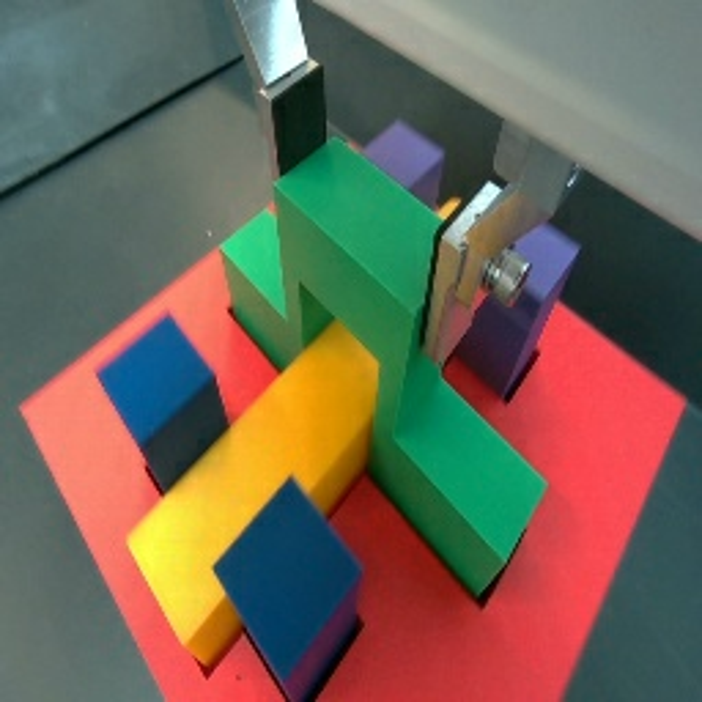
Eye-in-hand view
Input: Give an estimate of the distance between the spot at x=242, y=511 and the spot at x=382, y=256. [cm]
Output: 8 centimetres
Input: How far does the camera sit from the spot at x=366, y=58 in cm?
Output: 35 centimetres
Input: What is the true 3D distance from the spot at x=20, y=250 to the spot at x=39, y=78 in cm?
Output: 12 centimetres
